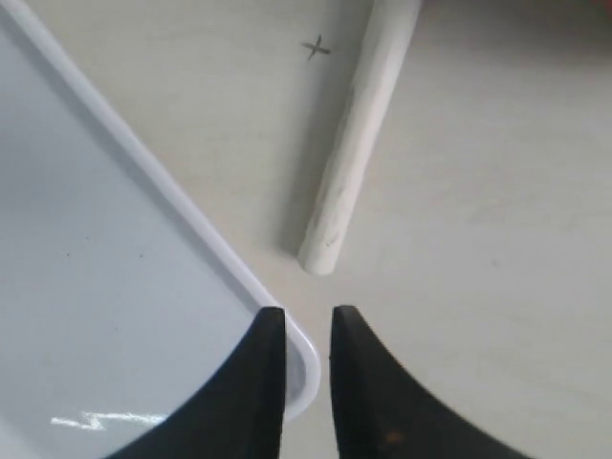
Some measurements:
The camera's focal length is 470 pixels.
<question>Depth of point (x=327, y=204) from the viewer? Reply in plain English.</question>
<answer>Close to 7.1 inches.</answer>
<question>What's the camera depth reading for point (x=414, y=161)? Reply in plain English.</question>
<answer>Point (x=414, y=161) sits about 6.6 inches away.</answer>
<question>Please identify which of point (x=356, y=409) and point (x=132, y=220) is nearest the camera. Reply in plain English.</question>
<answer>The nearer one is point (x=356, y=409).</answer>
<question>Quick check: how far is point (x=331, y=76) from point (x=190, y=352)? Reply in plain English.</question>
<answer>5.4 inches or so.</answer>
<question>Camera-to-point (x=190, y=352) range? Reply in plain English.</question>
<answer>8.4 inches.</answer>
<question>For this image, is point (x=331, y=76) less than 10 inches away from the camera?</question>
<answer>yes</answer>
<question>Could you estimate how far point (x=285, y=223) is from the camera? Reply in plain English.</question>
<answer>Close to 7.3 inches.</answer>
<question>What is the direct line distance between point (x=327, y=204) and point (x=414, y=161)? Reply in plain English.</question>
<answer>Somewhere around 1.4 inches.</answer>
